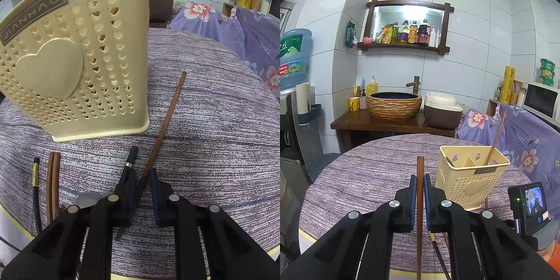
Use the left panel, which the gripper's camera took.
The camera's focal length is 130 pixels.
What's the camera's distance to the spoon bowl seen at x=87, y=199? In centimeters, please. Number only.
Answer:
11.9
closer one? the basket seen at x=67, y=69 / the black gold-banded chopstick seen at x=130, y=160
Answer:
basket
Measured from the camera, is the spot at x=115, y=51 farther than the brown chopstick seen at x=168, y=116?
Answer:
No.
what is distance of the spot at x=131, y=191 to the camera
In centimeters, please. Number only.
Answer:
8.7
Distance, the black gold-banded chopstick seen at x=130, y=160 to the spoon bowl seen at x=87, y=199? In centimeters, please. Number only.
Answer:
6.2
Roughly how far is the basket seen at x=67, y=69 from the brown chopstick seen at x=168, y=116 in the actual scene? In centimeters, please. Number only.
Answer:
12.4
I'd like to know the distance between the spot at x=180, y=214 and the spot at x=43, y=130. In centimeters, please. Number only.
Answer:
20.8
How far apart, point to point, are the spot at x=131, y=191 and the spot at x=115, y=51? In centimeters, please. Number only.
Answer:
9.0
